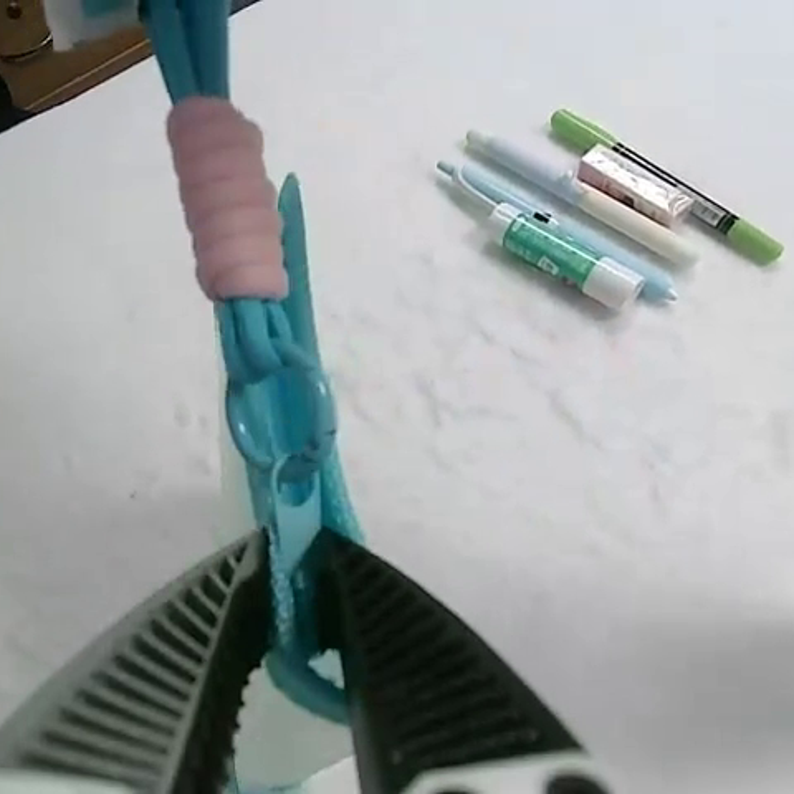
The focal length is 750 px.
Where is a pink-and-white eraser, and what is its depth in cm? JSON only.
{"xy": [632, 186], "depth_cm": 32.5}
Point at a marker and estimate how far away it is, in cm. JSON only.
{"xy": [756, 240], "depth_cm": 31.3}
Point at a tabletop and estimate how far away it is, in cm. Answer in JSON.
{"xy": [583, 480], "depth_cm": 29.2}
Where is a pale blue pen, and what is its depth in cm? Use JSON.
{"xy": [516, 166], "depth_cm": 33.5}
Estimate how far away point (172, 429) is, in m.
0.322
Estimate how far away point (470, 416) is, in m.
0.308
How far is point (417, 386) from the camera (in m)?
0.314
